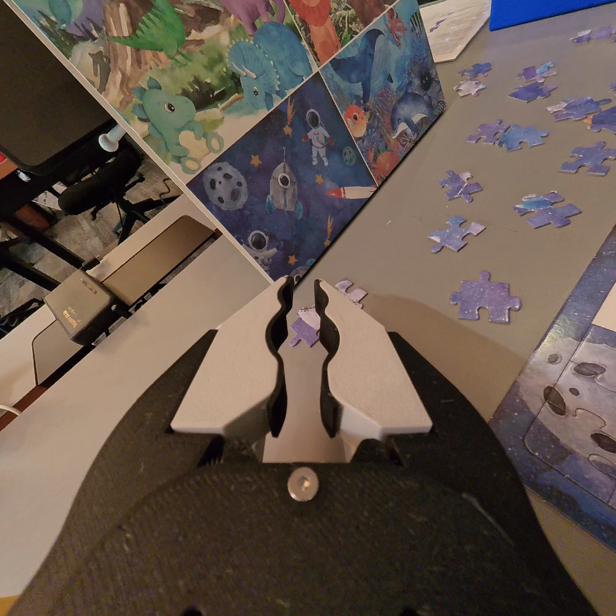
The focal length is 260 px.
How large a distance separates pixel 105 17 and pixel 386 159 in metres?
0.228

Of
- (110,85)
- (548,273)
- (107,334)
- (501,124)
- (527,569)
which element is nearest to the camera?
(527,569)

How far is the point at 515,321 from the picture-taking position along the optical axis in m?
0.158

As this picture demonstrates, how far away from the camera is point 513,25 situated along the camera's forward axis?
0.366 m

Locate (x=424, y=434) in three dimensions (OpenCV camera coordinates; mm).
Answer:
(28, 31, 63)

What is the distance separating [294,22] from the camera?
0.194 m

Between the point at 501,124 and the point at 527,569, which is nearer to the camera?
the point at 527,569

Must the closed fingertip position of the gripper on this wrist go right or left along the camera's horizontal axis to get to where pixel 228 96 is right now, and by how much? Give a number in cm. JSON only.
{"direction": "left", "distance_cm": 5.4}

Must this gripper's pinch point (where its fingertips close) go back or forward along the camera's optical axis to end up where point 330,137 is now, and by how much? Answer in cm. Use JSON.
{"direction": "forward", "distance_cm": 7.4}

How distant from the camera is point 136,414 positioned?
0.219 feet

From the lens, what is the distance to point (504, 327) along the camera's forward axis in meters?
0.158

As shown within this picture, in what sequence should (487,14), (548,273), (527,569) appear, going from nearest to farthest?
(527,569)
(548,273)
(487,14)

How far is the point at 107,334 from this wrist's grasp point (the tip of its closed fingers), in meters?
0.281

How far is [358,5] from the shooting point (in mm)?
221

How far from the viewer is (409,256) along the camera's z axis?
0.211 m

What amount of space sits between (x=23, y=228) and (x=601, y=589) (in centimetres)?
199.6

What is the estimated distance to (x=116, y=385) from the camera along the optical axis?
0.784ft

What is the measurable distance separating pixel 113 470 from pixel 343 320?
0.079m

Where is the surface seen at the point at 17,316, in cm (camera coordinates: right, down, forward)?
(-176.5, 5.4, 156.8)

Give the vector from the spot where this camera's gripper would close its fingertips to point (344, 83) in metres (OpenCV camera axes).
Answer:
(0.031, -0.181, 0.073)

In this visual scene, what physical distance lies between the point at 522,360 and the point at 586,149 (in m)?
0.197

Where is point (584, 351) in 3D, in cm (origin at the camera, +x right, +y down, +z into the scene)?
(14.7, 2.3, 13.8)

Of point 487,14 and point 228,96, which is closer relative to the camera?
point 228,96

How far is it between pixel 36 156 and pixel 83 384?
205 millimetres

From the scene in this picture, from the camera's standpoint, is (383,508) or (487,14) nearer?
(383,508)

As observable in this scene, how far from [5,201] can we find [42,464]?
1454mm

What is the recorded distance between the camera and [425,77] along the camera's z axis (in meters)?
0.277
